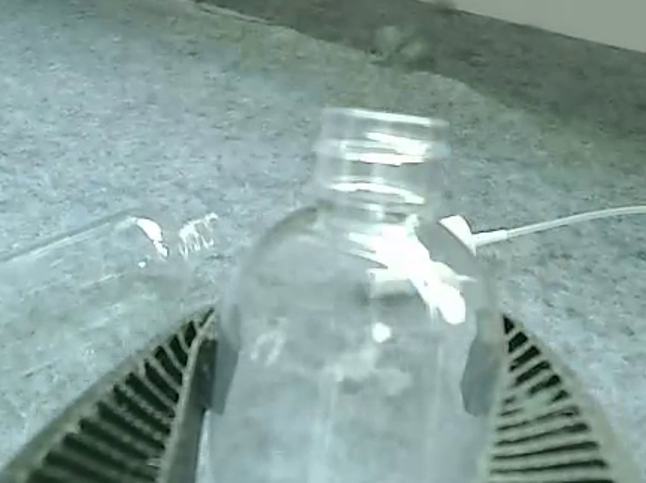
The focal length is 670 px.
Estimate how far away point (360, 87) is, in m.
0.395
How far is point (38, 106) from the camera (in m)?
0.383
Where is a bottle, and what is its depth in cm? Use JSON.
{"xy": [354, 406], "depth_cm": 9.1}
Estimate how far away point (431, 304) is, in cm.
9.0
